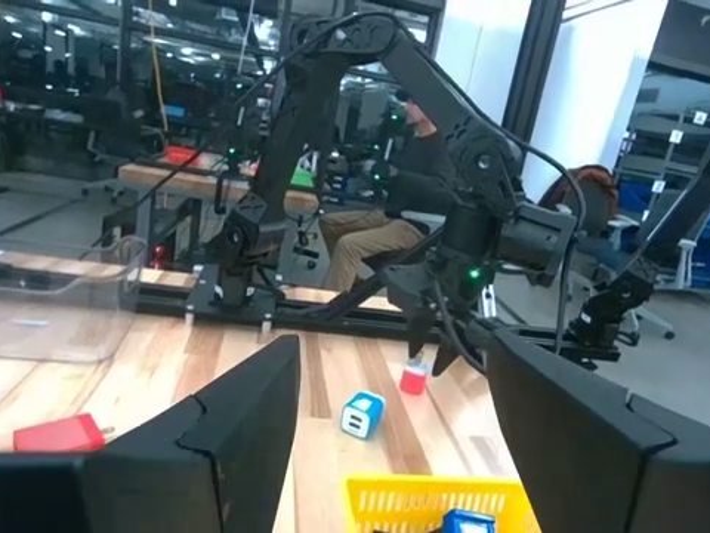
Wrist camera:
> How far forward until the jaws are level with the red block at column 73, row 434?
21.9 cm
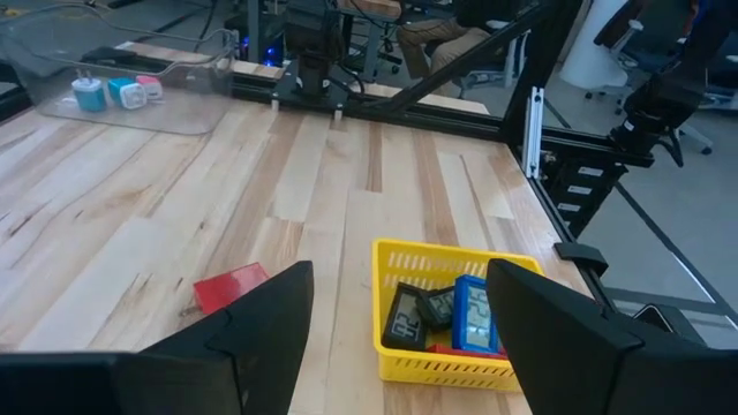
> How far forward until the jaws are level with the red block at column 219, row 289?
16.2 cm
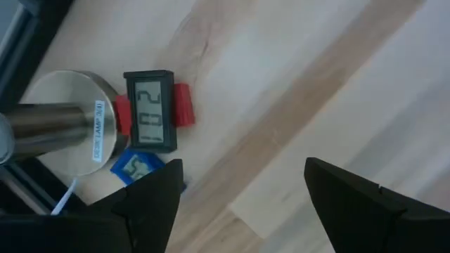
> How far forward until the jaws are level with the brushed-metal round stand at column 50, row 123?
7.3 cm
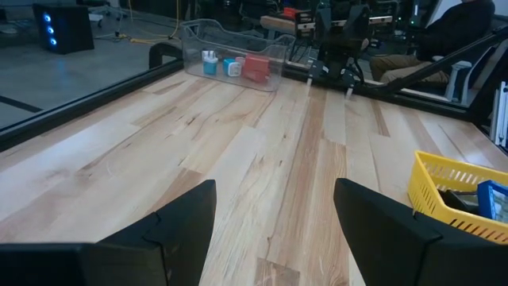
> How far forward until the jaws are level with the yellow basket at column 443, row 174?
20.7 cm
